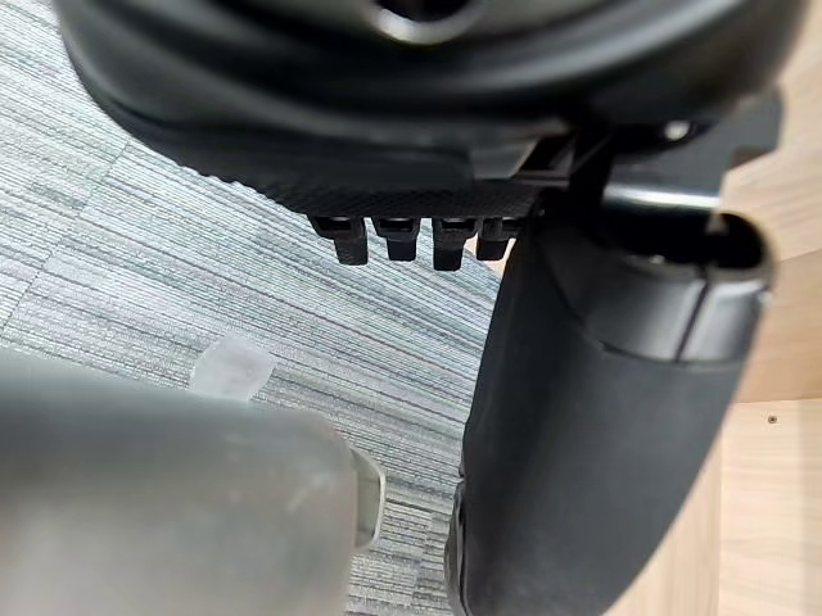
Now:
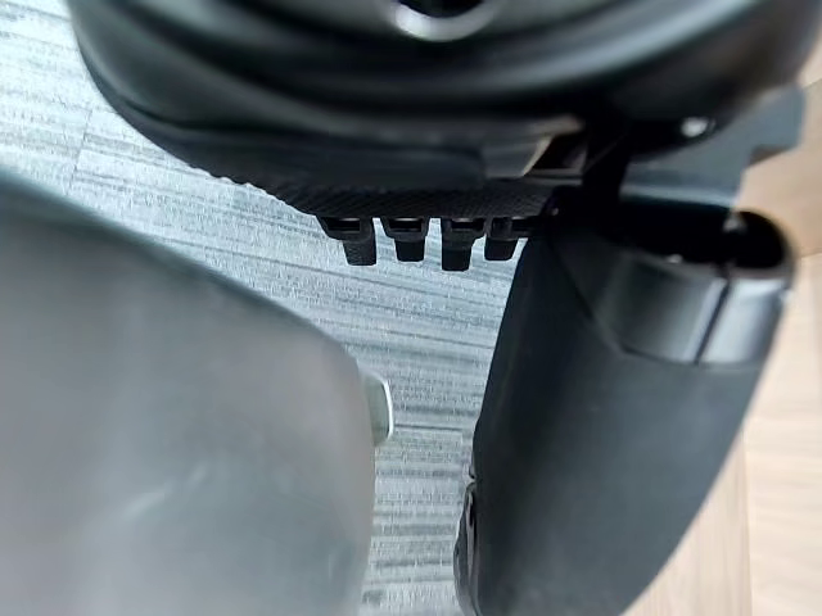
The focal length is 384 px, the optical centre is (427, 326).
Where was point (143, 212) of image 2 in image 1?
[162, 228]
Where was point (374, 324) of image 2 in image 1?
[365, 381]
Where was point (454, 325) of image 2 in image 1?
[445, 397]
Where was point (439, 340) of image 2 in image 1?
[428, 411]
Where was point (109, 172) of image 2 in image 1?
[140, 184]
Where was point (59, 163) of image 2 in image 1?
[93, 165]
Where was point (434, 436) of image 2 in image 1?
[403, 515]
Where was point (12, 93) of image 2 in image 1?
[65, 89]
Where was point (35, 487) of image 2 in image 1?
out of view
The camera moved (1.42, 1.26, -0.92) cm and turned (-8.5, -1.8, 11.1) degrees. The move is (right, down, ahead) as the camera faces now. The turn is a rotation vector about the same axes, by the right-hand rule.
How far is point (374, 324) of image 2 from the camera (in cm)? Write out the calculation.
In image 1: (365, 381)
Lens distortion: small
Corrected for the turn = (365, 381) rotated by (8.5, 1.8, -11.1) degrees = (384, 333)
Disparity in x = 384 - 374 = 10 px
Pixels from centre = 384 - 427 = -43 px
Depth = (focal length · move right - pixels from centre · move ahead) / disparity = (384 · 1.42 - (-43) · (-0.92)) / 10 = (545.28 - 39.56) / 10 = 505.72 / 10 = 50.6 cm
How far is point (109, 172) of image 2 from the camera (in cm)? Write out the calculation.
In image 1: (140, 184)
Lens distortion: small
Corrected for the turn = (140, 184) rotated by (8.5, 1.8, -11.1) degrees = (115, 181)
Disparity in y = 181 - 172 = 9 px, too small to triangulate
Depth ≈ 42.1 cm
